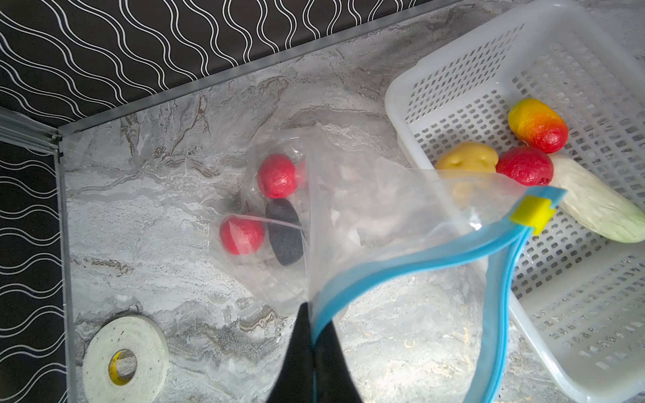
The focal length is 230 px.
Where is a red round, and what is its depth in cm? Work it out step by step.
Pixel: (523, 165)
Opposite edges: (518, 182), (535, 148)
Span in pixels = √((535 - 518)² + (182 - 148)²) = 38 px
True span ≈ 4.5 cm
Depth = focal length · true span / span in pixels = 230 · 4.5 / 38 = 27.2 cm
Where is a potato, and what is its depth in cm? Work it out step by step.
Pixel: (468, 159)
Opposite edges: (466, 170), (468, 141)
Span in pixels = √((468 - 466)² + (170 - 141)²) = 29 px
True span ≈ 4.0 cm
Depth = focal length · true span / span in pixels = 230 · 4.0 / 29 = 31.7 cm
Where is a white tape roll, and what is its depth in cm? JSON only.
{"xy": [125, 359], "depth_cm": 32.2}
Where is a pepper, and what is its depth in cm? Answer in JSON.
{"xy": [538, 125], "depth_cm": 30.3}
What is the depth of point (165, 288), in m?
0.340
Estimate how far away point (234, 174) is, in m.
0.367
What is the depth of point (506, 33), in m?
0.282
